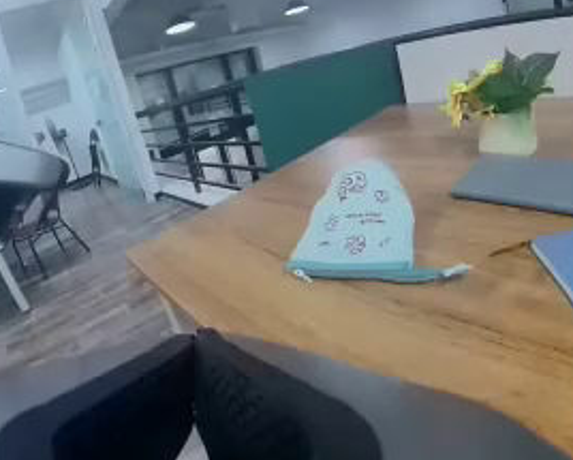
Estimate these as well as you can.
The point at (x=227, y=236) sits 52 cm from the camera.
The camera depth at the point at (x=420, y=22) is 454 cm.
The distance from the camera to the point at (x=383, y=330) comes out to 30 cm.
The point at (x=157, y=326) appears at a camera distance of 147 cm.
